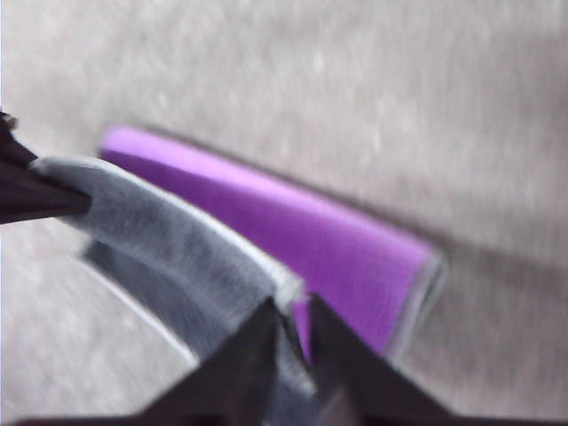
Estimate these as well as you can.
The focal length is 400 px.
- Need depth of the spot at pixel x=302, y=258 from the camera. In centimeters, please.
- 18.7 centimeters
- how far is the spot at pixel x=228, y=131 from the spot at pixel x=23, y=120 in real life
In centimeters, please.
- 30.2 centimeters
- Please tell me the depth of the spot at pixel x=140, y=364 as seen from the camera. In centimeters, please.
- 24.3 centimeters
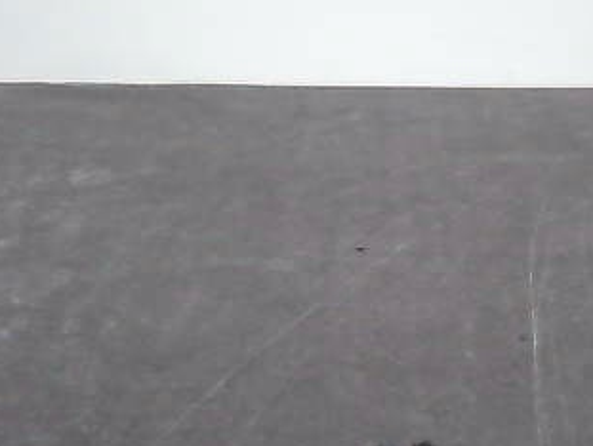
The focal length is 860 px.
- Need depth of the spot at pixel x=218, y=10 from the camera. In centimeters, please.
- 70.4 centimeters
- how far is the spot at pixel x=132, y=187 from the spot at pixel x=218, y=10 in real life
In centimeters, please.
- 22.1 centimeters
- Please tell me the depth of the spot at pixel x=132, y=187 as seen from the camera. In centimeters, please.
- 54.3 centimeters
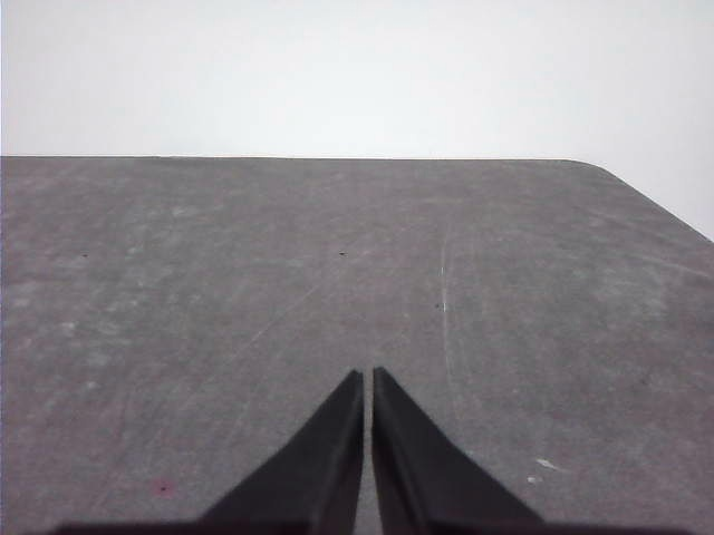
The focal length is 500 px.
- Need depth of the spot at pixel x=76, y=74 from the camera. In centimeters, please.
- 64.6 centimeters
- how far is the spot at pixel x=581, y=459 from the spot at pixel x=76, y=74 in real life
In centimeters, please.
- 70.6 centimeters
- Please tell me the depth of the spot at pixel x=296, y=359 as seen from the camera. In centimeters, please.
- 33.3 centimeters
